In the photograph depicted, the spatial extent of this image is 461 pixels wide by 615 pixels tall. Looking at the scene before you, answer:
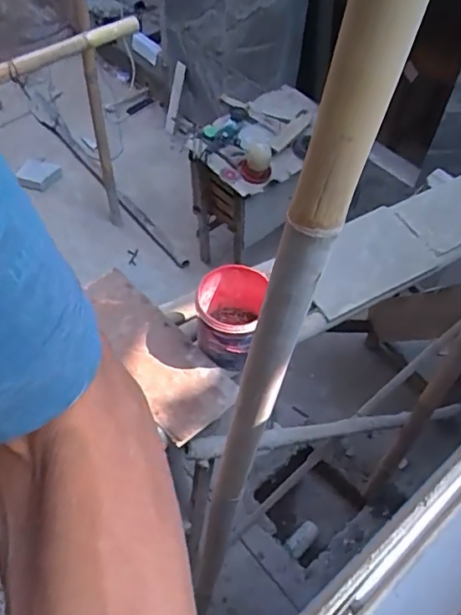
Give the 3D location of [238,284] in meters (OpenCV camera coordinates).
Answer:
(0.018, -0.054, 1.309)

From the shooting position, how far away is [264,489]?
2342 millimetres

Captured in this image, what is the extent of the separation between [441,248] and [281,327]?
3.442 feet

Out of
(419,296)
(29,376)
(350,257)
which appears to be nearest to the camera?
(29,376)

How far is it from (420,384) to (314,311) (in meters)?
0.91

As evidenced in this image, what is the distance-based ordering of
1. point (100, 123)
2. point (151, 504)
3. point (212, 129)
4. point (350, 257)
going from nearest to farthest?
point (151, 504), point (350, 257), point (212, 129), point (100, 123)

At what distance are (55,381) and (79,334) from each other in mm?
20

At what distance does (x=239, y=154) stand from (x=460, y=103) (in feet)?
3.19

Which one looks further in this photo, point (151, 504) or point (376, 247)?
point (376, 247)

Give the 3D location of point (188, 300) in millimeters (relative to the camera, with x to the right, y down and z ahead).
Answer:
(-104, -17, 1354)

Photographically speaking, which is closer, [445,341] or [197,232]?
[445,341]

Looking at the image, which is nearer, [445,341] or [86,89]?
[445,341]

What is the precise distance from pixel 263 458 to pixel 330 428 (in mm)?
875

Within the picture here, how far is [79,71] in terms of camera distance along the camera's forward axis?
2.47 m

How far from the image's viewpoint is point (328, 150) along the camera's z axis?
1.657 feet

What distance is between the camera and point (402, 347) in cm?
257.9

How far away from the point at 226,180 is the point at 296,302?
71.71 inches

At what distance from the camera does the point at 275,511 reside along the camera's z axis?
254.4cm

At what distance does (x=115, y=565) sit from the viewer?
184mm

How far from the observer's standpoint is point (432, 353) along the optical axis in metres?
1.98

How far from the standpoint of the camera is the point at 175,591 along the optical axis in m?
0.19

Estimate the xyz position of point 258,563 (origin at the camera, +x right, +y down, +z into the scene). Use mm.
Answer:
(116, 1045, 2210)

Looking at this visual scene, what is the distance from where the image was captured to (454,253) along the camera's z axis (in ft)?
5.10
